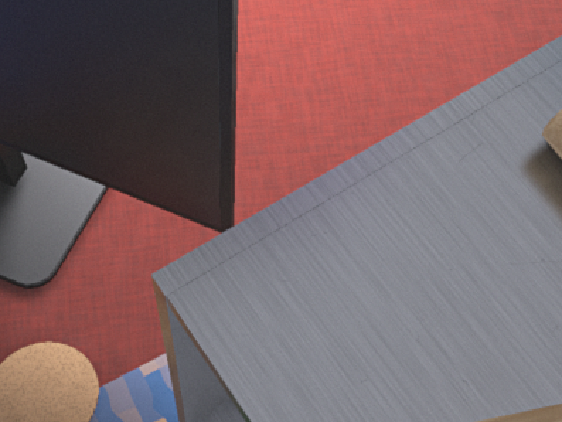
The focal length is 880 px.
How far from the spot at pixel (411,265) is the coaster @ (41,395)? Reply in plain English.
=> Taking depth into account, the coaster @ (41,395) and the spot at pixel (411,265) are 60.7 cm apart.
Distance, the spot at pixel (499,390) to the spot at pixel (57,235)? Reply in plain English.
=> From the spot at pixel (499,390) to the spot at pixel (57,235) it is 68.1 cm.
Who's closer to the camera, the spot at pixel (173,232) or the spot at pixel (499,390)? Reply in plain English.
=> Comparing the spot at pixel (173,232) with the spot at pixel (499,390), the nearer to the camera is the spot at pixel (499,390).
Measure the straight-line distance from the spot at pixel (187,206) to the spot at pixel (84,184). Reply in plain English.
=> The distance separating the spot at pixel (187,206) and the spot at pixel (84,184) is roughly 20.4 cm.
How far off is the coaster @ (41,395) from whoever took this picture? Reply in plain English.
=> From where the picture was taken, the coaster @ (41,395) is about 83.3 cm away.
